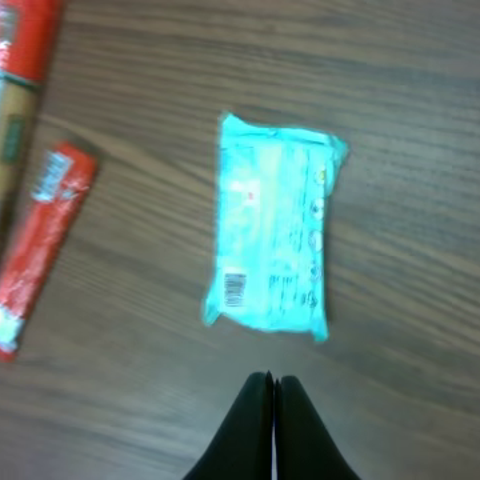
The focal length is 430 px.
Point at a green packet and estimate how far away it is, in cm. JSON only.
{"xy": [279, 162], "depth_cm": 25.5}
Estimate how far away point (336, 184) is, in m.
0.273
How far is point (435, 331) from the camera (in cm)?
26.7
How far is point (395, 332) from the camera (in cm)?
27.0
